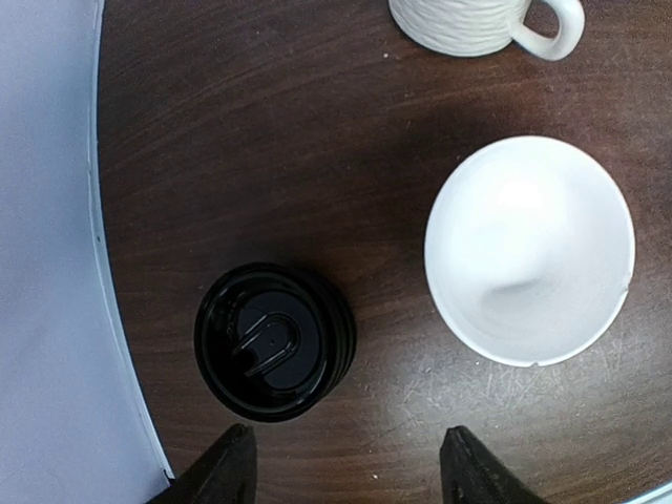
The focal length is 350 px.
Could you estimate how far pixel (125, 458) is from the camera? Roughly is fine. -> 11 inches
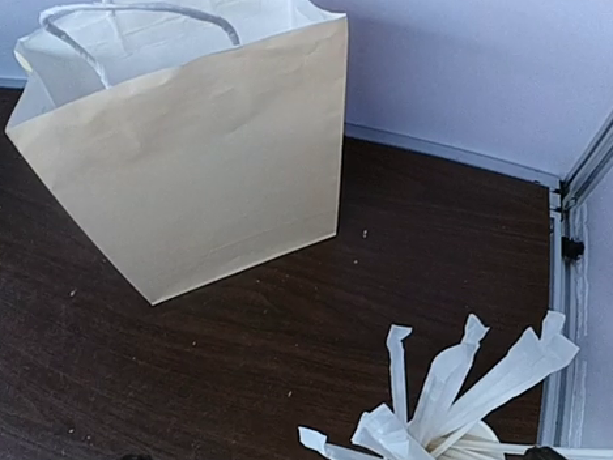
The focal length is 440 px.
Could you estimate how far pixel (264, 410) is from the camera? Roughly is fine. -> 15 inches
